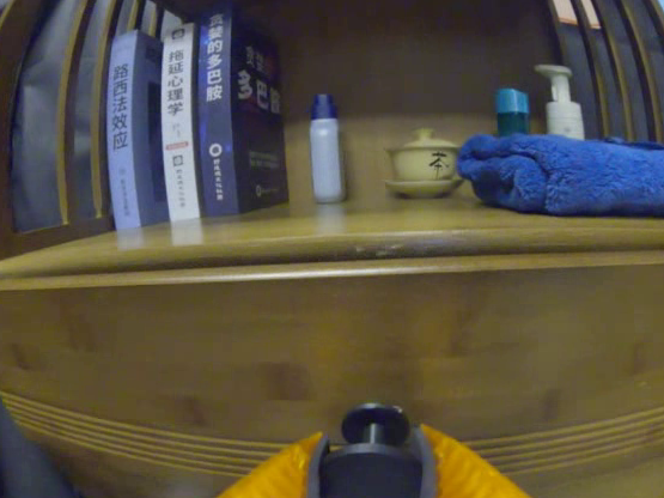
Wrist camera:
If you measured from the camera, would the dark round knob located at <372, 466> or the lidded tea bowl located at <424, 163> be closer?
The dark round knob
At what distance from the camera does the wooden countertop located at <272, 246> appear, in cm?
16.3 centimetres
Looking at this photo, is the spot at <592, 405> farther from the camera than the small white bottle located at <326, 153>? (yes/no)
No
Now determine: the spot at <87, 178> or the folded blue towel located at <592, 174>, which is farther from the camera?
The spot at <87, 178>
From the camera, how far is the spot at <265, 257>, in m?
0.163 metres
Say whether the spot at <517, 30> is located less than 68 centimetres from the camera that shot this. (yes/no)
Yes
